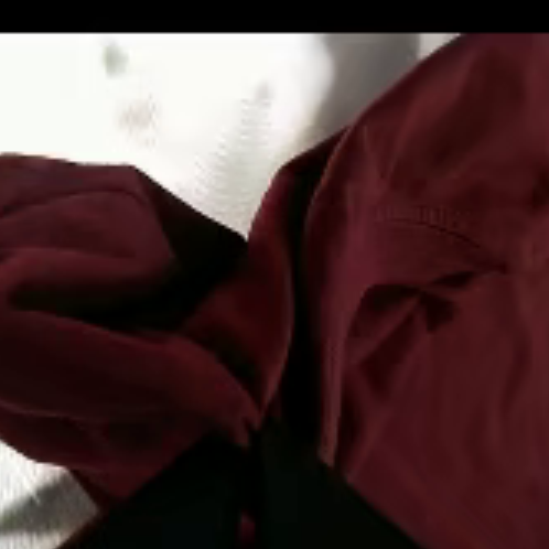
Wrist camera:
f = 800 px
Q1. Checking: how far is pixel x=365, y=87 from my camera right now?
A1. 27.9 cm

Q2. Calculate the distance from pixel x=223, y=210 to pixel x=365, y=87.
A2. 6.7 cm

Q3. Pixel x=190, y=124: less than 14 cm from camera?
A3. no

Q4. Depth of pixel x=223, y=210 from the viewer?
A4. 26.0 cm

